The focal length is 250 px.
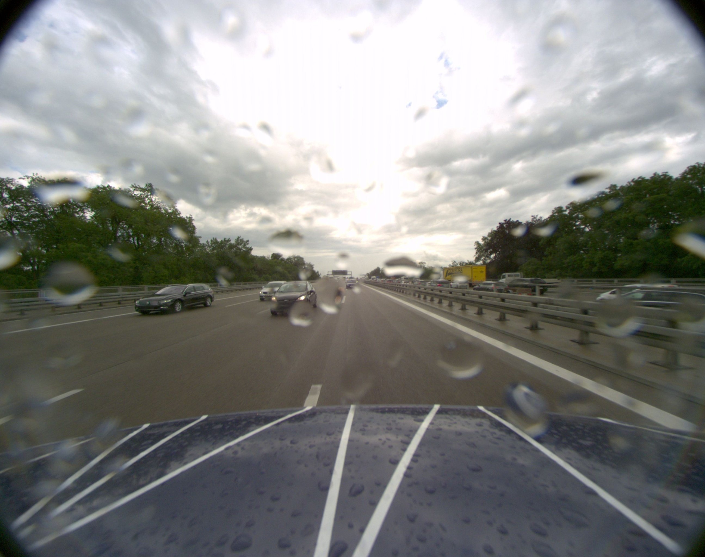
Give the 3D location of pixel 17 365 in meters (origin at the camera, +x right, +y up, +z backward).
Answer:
(-7.14, -1.80, -5.26)

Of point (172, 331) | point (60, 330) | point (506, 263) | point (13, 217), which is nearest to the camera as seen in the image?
point (172, 331)

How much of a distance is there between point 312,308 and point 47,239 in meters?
48.2

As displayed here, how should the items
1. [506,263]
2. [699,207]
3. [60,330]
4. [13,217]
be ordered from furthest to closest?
[506,263] > [13,217] > [699,207] > [60,330]

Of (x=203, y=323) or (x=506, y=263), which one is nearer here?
(x=203, y=323)

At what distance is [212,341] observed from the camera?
7.01m

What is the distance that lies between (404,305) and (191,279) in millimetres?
34243

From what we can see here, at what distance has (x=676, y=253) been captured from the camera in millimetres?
34293

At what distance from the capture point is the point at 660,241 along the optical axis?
1172 inches

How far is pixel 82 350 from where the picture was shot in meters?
6.40

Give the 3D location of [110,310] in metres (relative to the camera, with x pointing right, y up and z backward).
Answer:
(-15.78, -1.87, -16.08)

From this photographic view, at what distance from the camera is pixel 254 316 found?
11536mm

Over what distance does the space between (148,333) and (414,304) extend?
11963 mm

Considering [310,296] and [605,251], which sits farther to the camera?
[605,251]

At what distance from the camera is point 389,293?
954 inches

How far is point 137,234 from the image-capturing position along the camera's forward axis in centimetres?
3252

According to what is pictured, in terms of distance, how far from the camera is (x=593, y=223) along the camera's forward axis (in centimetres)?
3703

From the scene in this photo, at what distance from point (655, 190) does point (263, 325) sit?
53.9 meters

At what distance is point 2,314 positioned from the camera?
12.8 meters

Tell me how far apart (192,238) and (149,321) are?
32.2 metres

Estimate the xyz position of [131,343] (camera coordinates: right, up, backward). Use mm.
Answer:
(-6226, -1742, -6937)

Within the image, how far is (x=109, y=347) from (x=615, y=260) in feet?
192

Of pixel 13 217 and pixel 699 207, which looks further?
pixel 13 217
